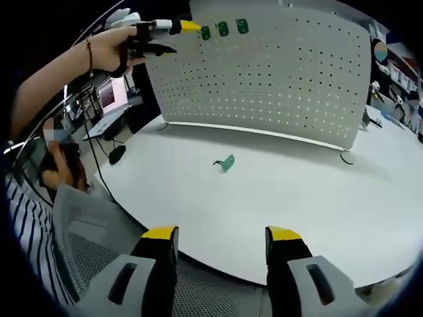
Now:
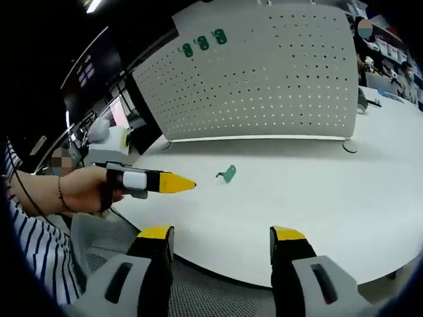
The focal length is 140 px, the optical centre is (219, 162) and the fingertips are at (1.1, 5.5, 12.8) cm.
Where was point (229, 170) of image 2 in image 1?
[227, 160]
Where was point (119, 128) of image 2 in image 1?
[117, 103]
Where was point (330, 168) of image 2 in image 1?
[326, 174]
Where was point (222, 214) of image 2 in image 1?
[217, 205]
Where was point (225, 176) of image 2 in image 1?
[222, 164]
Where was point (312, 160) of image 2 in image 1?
[311, 164]
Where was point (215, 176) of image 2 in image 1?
[212, 164]
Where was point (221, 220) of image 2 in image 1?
[215, 210]
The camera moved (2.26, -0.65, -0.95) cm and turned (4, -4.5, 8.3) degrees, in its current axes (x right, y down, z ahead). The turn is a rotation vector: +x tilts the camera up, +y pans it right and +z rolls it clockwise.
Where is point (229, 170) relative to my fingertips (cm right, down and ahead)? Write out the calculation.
In image 1: (227, 160)
Lens distortion: small
Without the rotation = (227, 160) rotated by (-4, 4.5, -8.3) degrees = (238, 168)
Parallax in x = 238 - 229 = 9 px, too small to triangulate
Estimated depth ~ 32.0 cm
Right of the camera ~ 2.1 cm
Down from the camera ~ 2.0 cm
From the fingertips = (right, down, depth) - fingertips = (2.1, 2.0, 32.0) - (1.1, 5.5, 12.8) = (1.0, -3.5, 19.2) cm
If I closed now, would that point be between the fingertips? no
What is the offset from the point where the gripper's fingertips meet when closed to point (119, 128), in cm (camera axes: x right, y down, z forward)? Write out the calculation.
In image 1: (117, 103)
Lens distortion: too large to triangulate
Estimated depth ~ 17.8 cm
Right of the camera ~ -16.1 cm
Down from the camera ~ -5.4 cm
From the fingertips = (right, down, depth) - fingertips = (-16.1, -5.4, 17.8) - (1.1, 5.5, 12.8) = (-17.2, -10.9, 5.0) cm
If I closed now, would that point be between the fingertips? no
